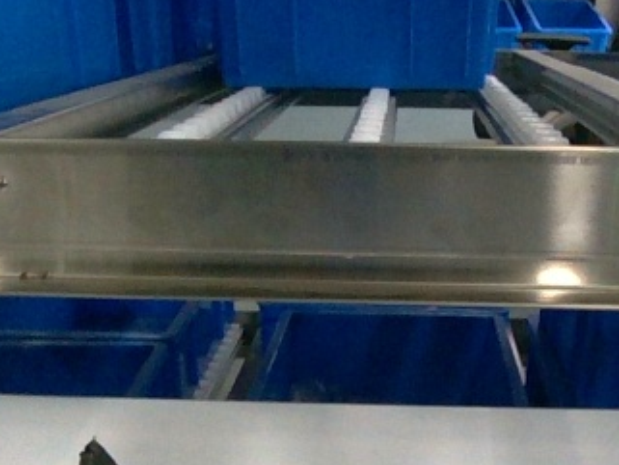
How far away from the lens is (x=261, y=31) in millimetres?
950

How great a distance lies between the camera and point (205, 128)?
0.704 m

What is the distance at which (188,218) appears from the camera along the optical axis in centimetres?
48.3

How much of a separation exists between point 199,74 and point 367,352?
51.2 centimetres

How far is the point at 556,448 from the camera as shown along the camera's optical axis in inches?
18.80

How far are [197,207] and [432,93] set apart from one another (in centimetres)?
54.1

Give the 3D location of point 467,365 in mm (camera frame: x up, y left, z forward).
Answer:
(-212, -252, 1207)

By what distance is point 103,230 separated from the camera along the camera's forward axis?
1.614 ft

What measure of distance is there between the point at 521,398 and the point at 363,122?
0.452m

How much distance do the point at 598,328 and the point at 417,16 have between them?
1.362 ft

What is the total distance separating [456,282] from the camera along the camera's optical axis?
1.564 ft

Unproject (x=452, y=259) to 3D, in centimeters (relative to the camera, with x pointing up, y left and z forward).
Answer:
(-1.6, -8.8, 47.3)

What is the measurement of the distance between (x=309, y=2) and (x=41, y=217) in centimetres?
53.3

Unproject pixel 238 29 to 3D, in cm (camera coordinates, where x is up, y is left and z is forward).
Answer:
(23.7, 8.1, 95.4)

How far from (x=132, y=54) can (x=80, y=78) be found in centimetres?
14.9

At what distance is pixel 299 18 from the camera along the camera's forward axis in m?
0.938

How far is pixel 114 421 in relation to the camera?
52.9cm

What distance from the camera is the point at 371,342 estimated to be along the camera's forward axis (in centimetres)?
121.8
